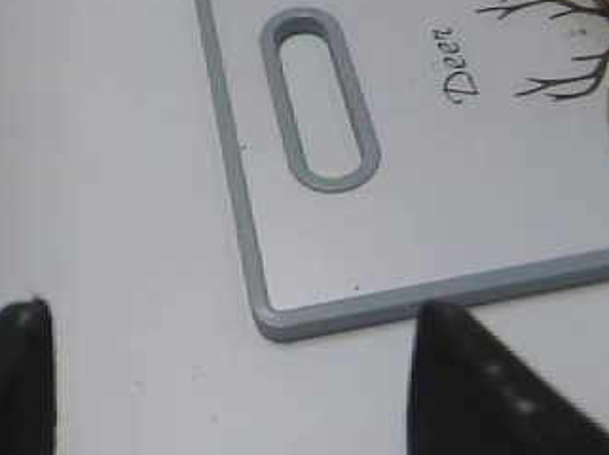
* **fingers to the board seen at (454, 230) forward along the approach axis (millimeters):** 220
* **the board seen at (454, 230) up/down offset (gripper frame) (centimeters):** down by 10
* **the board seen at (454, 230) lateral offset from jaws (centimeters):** right by 9
